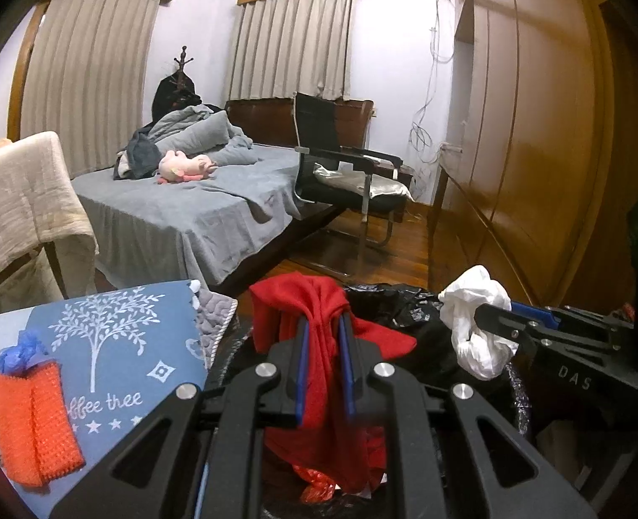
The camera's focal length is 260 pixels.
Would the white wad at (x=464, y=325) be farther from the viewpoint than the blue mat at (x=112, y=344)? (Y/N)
N
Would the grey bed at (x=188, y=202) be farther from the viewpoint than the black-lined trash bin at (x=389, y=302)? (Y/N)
Y
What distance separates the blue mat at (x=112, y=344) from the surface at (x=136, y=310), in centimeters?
roughly 7.0 cm
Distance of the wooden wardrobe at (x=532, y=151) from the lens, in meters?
0.338 m, roughly.
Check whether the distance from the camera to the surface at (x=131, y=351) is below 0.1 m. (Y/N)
N
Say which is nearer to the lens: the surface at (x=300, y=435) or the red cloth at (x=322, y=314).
Going with the surface at (x=300, y=435).
